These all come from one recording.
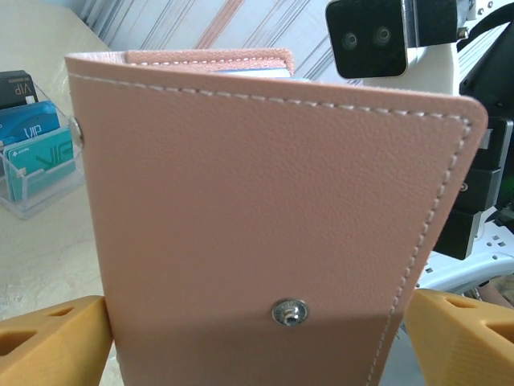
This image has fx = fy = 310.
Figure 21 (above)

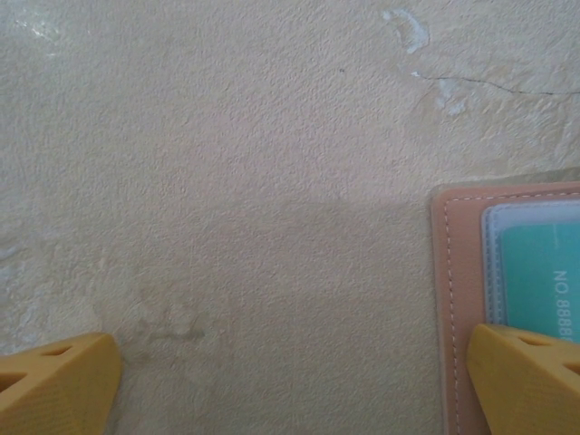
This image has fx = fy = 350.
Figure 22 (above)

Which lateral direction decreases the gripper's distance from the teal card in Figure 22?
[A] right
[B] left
A
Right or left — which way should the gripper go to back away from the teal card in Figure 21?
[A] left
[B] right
B
